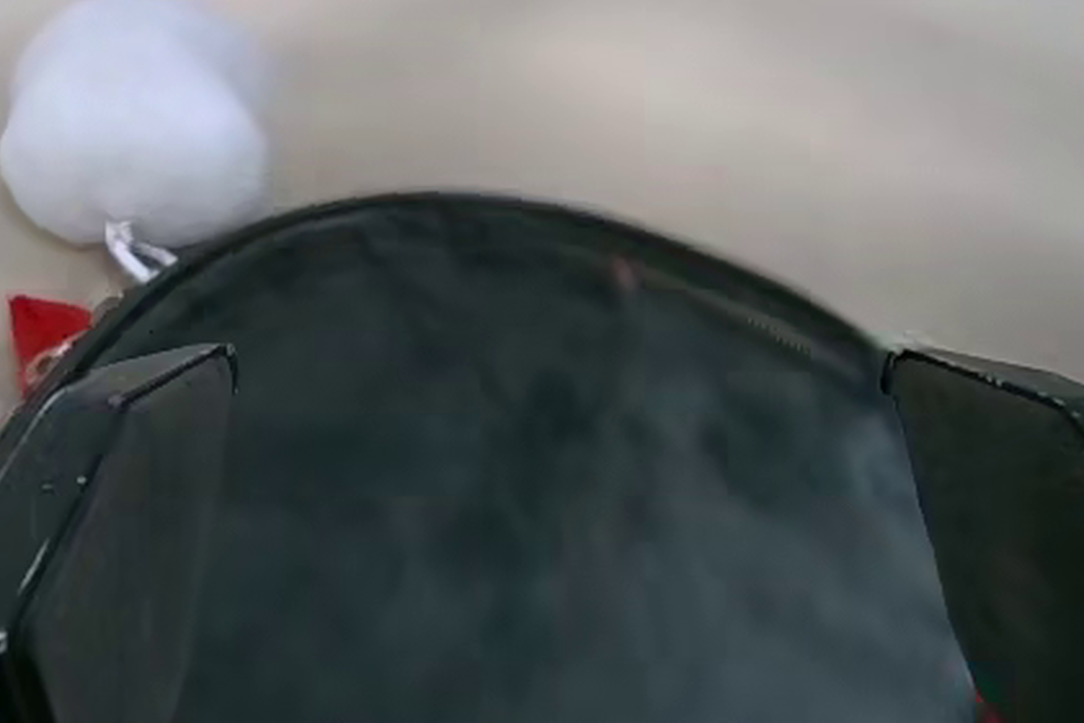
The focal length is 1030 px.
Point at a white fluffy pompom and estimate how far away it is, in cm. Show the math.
Pixel: (132, 127)
Edge pixels: (12, 110), (255, 117)
Apparent span = √((255 − 12)² + (117 − 110)²) = 243 px
Actual span ≈ 4.8 cm
Depth = focal length × actual span ÷ apparent span = 1030 × 4.8 ÷ 243 = 20.3 cm
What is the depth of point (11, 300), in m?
0.20
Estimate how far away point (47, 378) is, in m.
0.17
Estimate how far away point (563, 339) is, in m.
0.21
